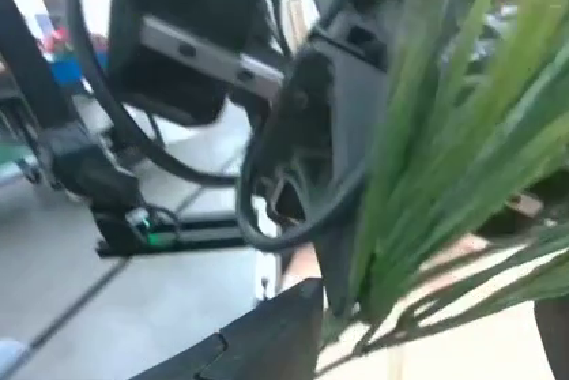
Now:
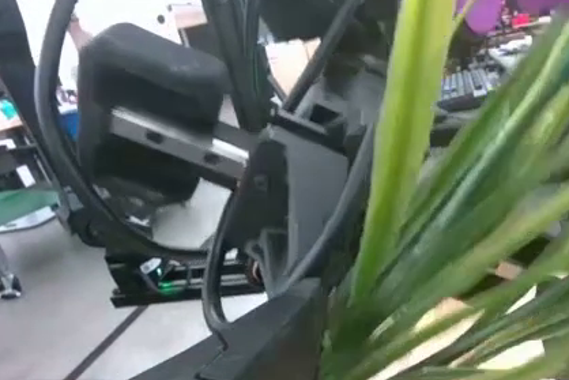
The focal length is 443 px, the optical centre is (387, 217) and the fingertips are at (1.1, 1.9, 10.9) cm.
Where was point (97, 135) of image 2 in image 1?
[126, 48]
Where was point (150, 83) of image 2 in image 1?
out of view
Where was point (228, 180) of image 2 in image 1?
[260, 100]
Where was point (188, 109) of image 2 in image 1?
[225, 20]
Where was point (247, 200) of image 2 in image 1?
[286, 118]
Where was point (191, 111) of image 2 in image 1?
[228, 21]
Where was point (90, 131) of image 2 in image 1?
[119, 44]
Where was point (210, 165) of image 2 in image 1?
[242, 83]
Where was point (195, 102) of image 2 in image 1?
[233, 11]
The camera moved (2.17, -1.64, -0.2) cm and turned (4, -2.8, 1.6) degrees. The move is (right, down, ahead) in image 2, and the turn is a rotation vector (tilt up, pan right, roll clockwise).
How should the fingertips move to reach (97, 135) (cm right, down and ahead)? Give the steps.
In image 1: (126, 48)
Lens distortion: small
Corrected for the turn = (126, 48) rotated by (-4, 2.8, -1.6) degrees = (156, 93)
Shift in x = 156 - 97 = 59 px
Pixels from centre = 156 - 387 = -231 px
Depth = (focal length * move right - pixels from centre * move ahead) / shift = (443 * 2.17 - (-231) * (-0.2)) / 59 = (961.31 - 46.2) / 59 = 915.11 / 59 = 15.5 cm
Right of the camera ~ -10.3 cm
Down from the camera ~ -2.9 cm
From the fingertips = (right, down, depth) - fingertips = (-10.3, -2.9, 15.5) - (1.1, 1.9, 10.9) = (-11.4, -4.8, 4.6) cm
Between the fingers? no
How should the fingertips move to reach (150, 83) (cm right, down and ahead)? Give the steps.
In image 1: out of view, so can't triangulate
Estimated depth ~ 15.0 cm
Right of the camera = (x - centre x) * depth / focal length = (150 - 387) * 15.0 / 443 = -8.0 cm
Down from the camera = (y - centre y) * depth / focal length = (83 - 217) * 15.0 / 443 = -4.5 cm
From the fingertips = (right, down, depth) - fingertips = (-8.0, -4.5, 15.0) - (1.1, 1.9, 10.9) = (-9.1, -6.4, 4.1) cm
Between the fingers? no
